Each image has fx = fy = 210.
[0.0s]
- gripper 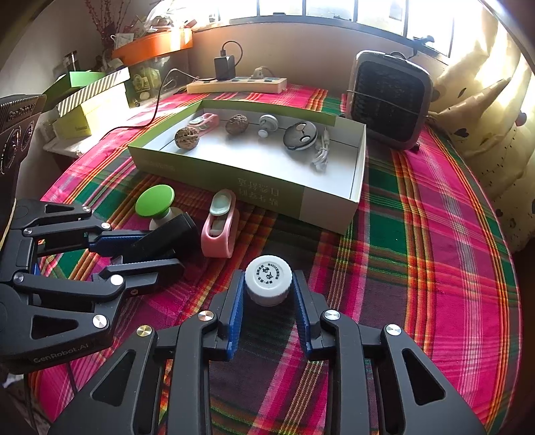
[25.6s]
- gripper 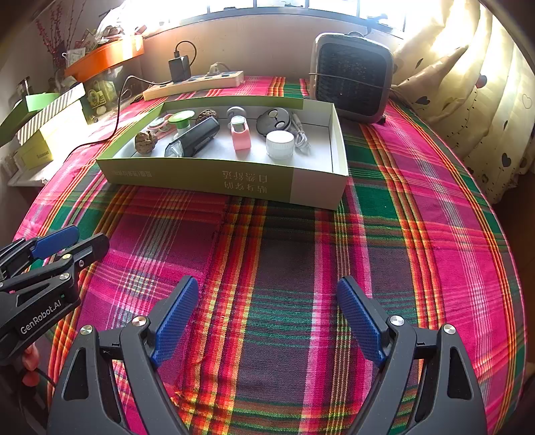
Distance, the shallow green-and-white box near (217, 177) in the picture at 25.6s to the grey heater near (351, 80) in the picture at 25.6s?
~229 millimeters
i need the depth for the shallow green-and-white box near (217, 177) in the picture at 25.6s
150 millimeters from the camera.
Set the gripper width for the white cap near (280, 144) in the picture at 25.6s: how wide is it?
Best guess: 27 millimeters.
